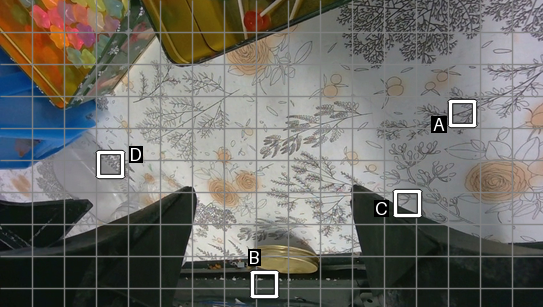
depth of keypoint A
The distance between the lens and keypoint A is 19.3 centimeters.
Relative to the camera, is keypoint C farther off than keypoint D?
No.
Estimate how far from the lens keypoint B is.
The camera depth at keypoint B is 40.0 centimeters.
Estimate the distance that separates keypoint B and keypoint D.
The distance of keypoint B from keypoint D is about 27.9 centimeters.
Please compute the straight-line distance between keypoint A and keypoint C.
Keypoint A and keypoint C sit about 9.1 centimeters from each other.
